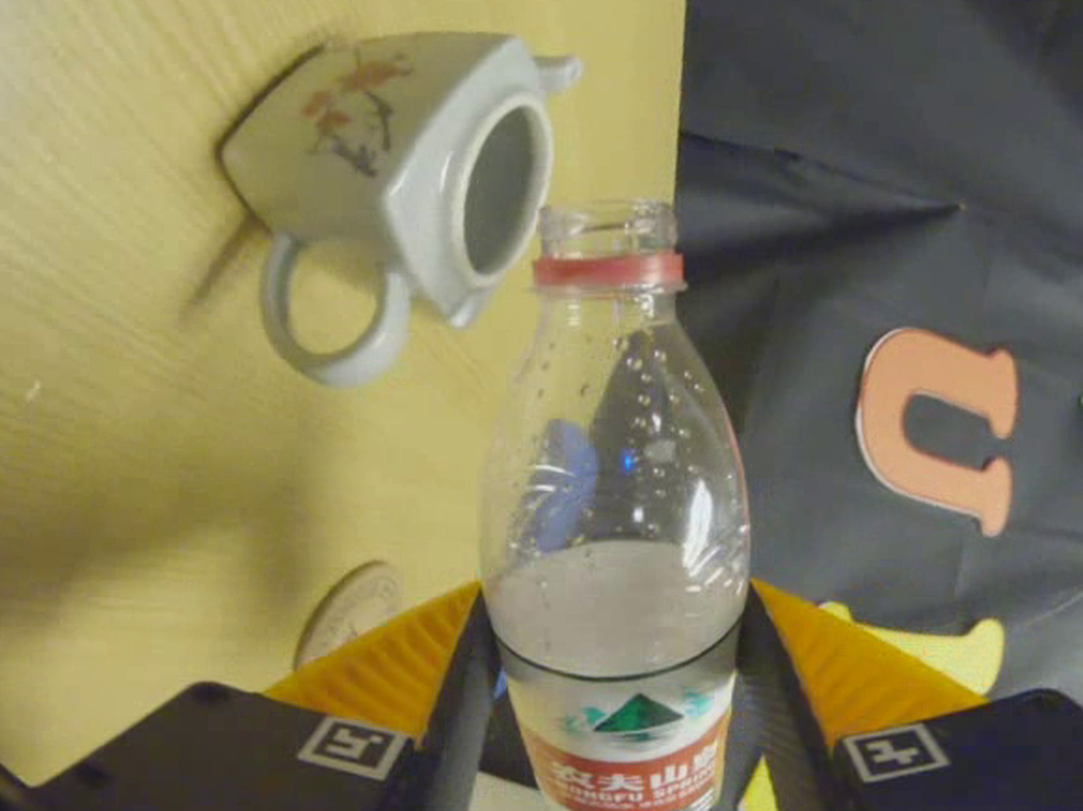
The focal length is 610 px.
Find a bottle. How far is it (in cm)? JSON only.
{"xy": [613, 469], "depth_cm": 11.0}
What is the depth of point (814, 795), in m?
0.07
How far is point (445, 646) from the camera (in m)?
0.11
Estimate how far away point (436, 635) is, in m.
0.11
